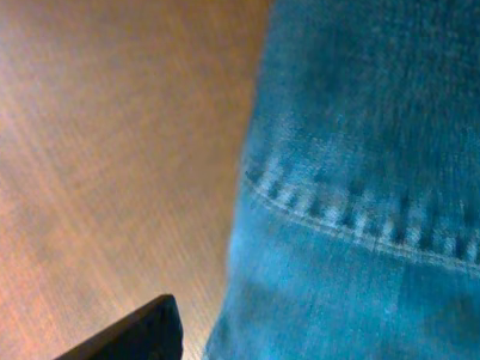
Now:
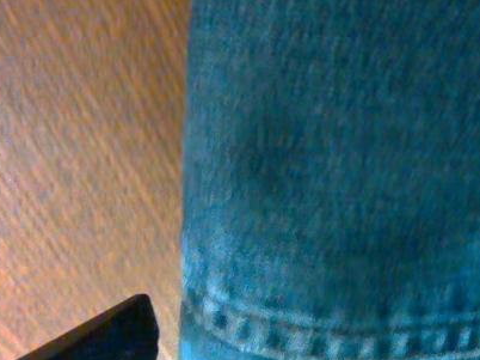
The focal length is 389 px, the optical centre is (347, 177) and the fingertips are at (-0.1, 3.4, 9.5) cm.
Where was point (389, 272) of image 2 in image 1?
[414, 171]
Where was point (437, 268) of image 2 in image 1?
[455, 182]
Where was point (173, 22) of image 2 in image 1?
out of view
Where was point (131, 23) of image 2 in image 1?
out of view
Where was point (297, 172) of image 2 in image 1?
[353, 77]
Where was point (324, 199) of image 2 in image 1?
[370, 100]
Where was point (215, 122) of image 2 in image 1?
[297, 31]
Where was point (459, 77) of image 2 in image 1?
out of view
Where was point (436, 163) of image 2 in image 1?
[462, 87]
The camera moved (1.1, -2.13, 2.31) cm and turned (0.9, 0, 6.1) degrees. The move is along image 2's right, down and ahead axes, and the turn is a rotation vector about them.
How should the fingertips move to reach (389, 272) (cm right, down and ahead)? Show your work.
In image 1: (414, 171)
Lens distortion: small
With the camera's turn undone = (414, 171) rotated by (-0.9, 0, -6.1) degrees = (413, 170)
Disparity in y = 170 - 272 = -102 px
Pixels from centre = 170 - 177 = -7 px
Depth = (focal length * move down - pixels from centre * move ahead) / disparity = (389 * (-2.13) - (-7) * 2.31) / (-102) = (-828.57 - (-16.17)) / (-102) = -812.4 / (-102) = 8.0 cm
Right of the camera = (x - centre x) * depth / focal length = (389 - 347) * 8.0 / 389 = 0.9 cm
Down from the camera = (y - centre y) * depth / focal length = (272 - 177) * 8.0 / 389 = 2.0 cm
From the fingertips = (right, down, depth) - fingertips = (0.9, 2.0, 8.0) - (-0.1, 3.4, 9.5) = (1.0, -1.4, -1.5) cm
If I closed now, would that point be between the fingertips? no
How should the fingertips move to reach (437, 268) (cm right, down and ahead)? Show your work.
In image 1: (455, 182)
Lens distortion: small
With the camera's turn undone = (455, 182) rotated by (-0.9, 0, -6.1) degrees = (455, 177)
Disparity in y = 177 - 268 = -91 px
Pixels from centre = 177 - 177 = 0 px
Depth = (focal length * move down - pixels from centre * move ahead) / disparity = (389 * (-2.13) - 0 * 2.31) / (-91) = (-828.57 - 0) / (-91) = -828.57 / (-91) = 9.1 cm
Right of the camera = (x - centre x) * depth / focal length = (437 - 347) * 9.1 / 389 = 2.1 cm
Down from the camera = (y - centre y) * depth / focal length = (268 - 177) * 9.1 / 389 = 2.1 cm
From the fingertips = (right, down, depth) - fingertips = (2.1, 2.1, 9.1) - (-0.1, 3.4, 9.5) = (2.2, -1.3, -0.4) cm
If I closed now, would that point be between the fingertips? maybe
